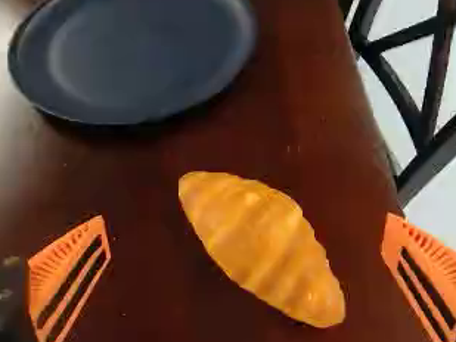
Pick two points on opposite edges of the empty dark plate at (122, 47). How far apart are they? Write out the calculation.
Real span ≈ 25.4 cm
Endpoints: (7, 62), (256, 31)
Span in the image = √((256 - 7)² + (62 - 31)²) = 251 px
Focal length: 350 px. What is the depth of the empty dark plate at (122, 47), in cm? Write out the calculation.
Depth = focal length · real span / span in the image = 350 · 25.4 / 251 = 35.4 cm
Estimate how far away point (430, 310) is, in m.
0.137
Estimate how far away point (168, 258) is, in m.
0.256
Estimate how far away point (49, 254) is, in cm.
14.2
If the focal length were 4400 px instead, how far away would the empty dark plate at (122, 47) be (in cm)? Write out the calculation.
Depth = focal length · real span / span in the image = 4400 · 25.4 / 251 = 445.3 cm
